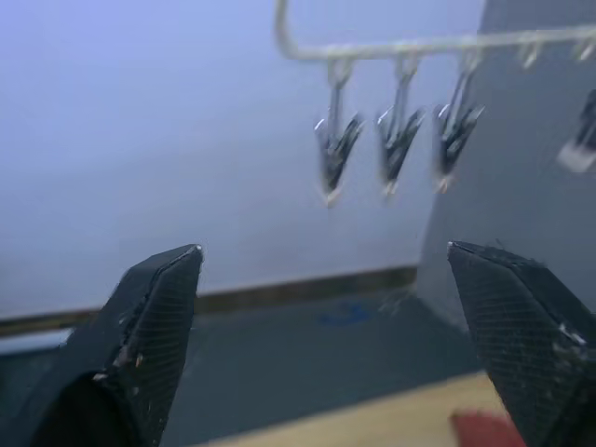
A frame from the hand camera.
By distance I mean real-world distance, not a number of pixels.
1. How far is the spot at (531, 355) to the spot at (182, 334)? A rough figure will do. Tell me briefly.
Roughly 0.07 meters.
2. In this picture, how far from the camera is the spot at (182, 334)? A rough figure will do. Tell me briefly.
The depth is 0.08 meters.
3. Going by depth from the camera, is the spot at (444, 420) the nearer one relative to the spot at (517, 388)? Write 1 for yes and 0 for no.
0
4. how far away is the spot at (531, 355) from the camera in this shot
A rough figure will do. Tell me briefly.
Estimated at 0.07 meters.
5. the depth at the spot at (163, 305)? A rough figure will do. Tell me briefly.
About 0.07 meters.
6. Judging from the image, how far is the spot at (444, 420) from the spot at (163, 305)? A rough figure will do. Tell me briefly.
About 0.27 meters, straight-line.
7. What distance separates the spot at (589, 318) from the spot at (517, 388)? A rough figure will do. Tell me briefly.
About 0.02 meters apart.
